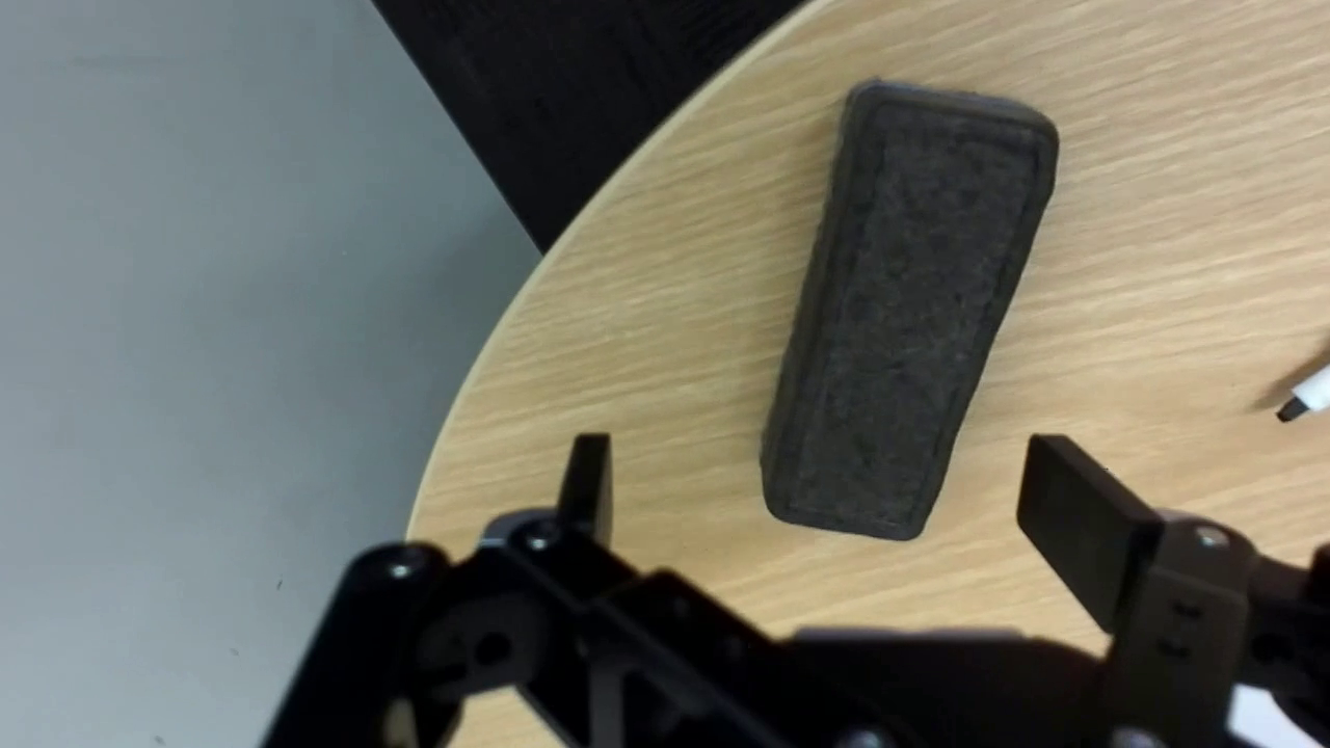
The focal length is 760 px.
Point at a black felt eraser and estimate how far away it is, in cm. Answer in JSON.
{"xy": [943, 167], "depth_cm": 18.2}
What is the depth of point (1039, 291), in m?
0.220
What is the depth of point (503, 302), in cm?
80.4
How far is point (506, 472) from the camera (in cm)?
27.0
